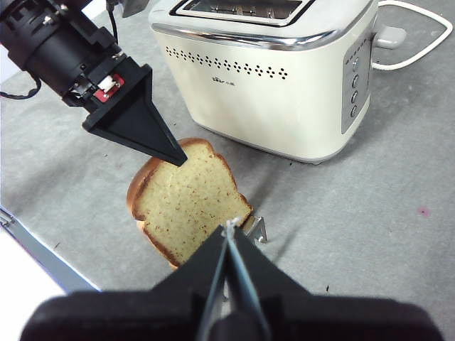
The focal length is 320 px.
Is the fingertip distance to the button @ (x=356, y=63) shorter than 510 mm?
Yes.
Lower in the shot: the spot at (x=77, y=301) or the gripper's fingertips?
The spot at (x=77, y=301) is lower in the shot.
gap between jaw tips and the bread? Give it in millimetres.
Estimated at 168 mm.
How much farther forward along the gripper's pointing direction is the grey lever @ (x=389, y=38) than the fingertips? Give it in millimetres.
228 mm or so.
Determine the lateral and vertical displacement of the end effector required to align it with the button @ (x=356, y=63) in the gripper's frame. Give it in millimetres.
Move 124 mm right and 55 mm up.
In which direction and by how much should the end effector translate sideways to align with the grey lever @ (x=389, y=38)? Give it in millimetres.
Looks like 155 mm right.
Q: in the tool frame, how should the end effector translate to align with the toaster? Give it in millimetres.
It needs 39 mm right and 46 mm up.
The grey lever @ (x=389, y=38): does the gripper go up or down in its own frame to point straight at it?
You'd move up.
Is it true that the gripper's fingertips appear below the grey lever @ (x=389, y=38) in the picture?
Yes.
